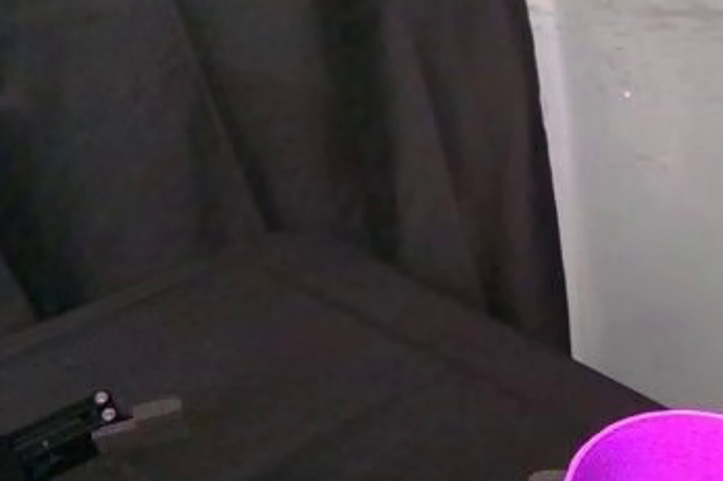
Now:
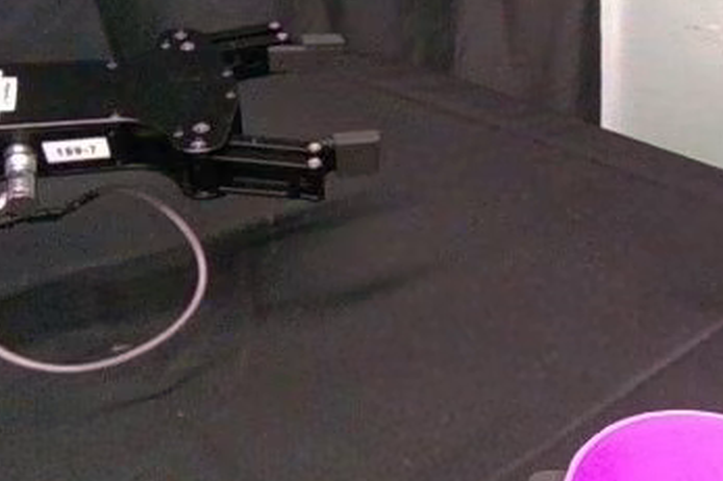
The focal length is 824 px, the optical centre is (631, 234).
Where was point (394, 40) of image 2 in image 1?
[330, 206]
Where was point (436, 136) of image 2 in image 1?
[356, 367]
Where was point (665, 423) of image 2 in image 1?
moved
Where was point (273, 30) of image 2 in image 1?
[100, 405]
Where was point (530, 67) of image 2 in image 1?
[479, 210]
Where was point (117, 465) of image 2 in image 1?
out of view
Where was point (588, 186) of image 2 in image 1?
[511, 446]
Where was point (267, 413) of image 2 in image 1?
out of view
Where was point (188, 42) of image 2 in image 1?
out of view
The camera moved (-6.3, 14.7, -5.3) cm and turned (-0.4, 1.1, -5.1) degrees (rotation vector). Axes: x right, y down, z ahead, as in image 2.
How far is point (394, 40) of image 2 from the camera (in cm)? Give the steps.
In image 1: (330, 206)
Lens distortion: small
Corrected for the turn = (330, 206) rotated by (0.4, -1.1, 5.1) degrees = (316, 172)
Parallax in y = 172 − 40 = 132 px
Pixels from centre = 172 − 234 = -62 px
Depth = (focal length × move down − pixels from centre × move ahead) / parallax = (824 × 14.7 − (-62) × (-5.3)) / 132 = (12112.8 − 328.6) / 132 = 11784.2 / 132 = 89.3 cm
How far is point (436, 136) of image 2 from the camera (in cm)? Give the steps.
In image 1: (356, 367)
Lens distortion: small
Corrected for the turn = (356, 367) rotated by (0.4, -1.1, 5.1) degrees = (328, 336)
Parallax in y = 336 − 136 = 200 px
Pixels from centre = 336 − 234 = 102 px
Depth = (focal length × move down − pixels from centre × move ahead) / parallax = (824 × 14.7 − 102 × (-5.3)) / 200 = (12112.8 − (-540.6)) / 200 = 12653.4 / 200 = 63.3 cm
